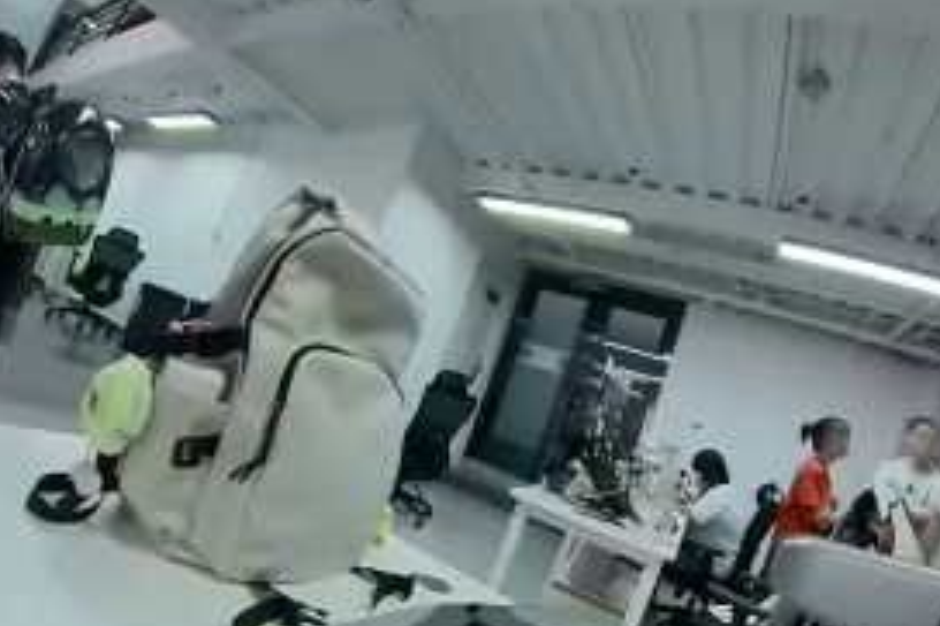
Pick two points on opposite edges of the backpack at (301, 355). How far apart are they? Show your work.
Physical size ≈ 41.6 cm
Edge pixels: (220, 572), (355, 216)
Size in the image = √((355 − 220)² + (572 − 216)²) = 381 px
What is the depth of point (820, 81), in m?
2.009
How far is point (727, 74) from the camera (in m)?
2.257
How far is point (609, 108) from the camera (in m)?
2.948
